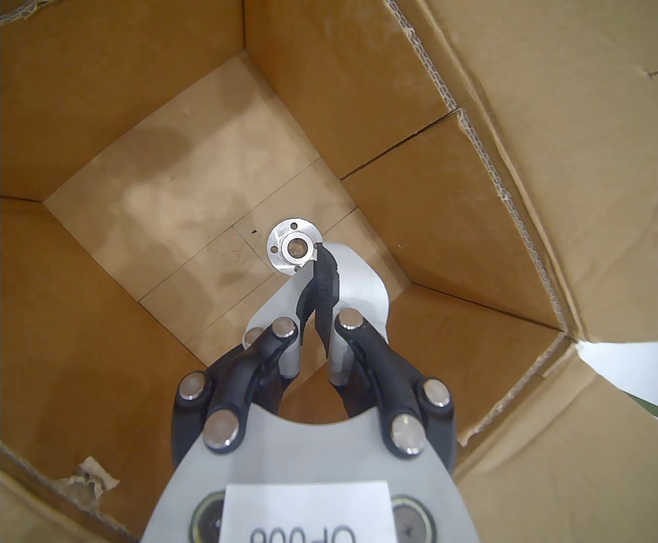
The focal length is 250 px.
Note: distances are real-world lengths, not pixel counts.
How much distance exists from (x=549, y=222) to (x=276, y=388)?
0.137 meters

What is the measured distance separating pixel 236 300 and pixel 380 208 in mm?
162

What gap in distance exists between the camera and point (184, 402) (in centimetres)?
6.6

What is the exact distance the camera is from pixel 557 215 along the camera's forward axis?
103 mm

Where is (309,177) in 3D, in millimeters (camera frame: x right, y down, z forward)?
(-12, -83, 245)

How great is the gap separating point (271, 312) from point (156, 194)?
19.3cm

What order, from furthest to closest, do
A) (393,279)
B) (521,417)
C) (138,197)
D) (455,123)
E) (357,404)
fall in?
1. (393,279)
2. (138,197)
3. (521,417)
4. (455,123)
5. (357,404)

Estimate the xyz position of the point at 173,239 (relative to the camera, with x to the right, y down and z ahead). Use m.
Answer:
(-0.134, -0.020, 0.223)

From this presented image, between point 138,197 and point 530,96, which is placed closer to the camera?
point 530,96

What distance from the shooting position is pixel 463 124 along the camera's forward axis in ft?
0.336

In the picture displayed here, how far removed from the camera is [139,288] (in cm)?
22.0

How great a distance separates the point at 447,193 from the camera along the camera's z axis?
0.140 m

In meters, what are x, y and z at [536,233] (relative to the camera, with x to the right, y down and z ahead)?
(0.104, -0.014, 0.112)

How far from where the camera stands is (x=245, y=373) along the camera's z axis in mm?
69

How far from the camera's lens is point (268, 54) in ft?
0.621

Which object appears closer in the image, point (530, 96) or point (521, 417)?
point (530, 96)

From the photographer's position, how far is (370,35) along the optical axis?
107mm

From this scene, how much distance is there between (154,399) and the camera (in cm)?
16.1

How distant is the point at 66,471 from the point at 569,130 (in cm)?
24.8

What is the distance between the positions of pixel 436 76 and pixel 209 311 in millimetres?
244

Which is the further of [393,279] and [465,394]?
[393,279]

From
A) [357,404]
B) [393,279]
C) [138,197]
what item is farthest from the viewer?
[393,279]

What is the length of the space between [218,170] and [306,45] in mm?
126
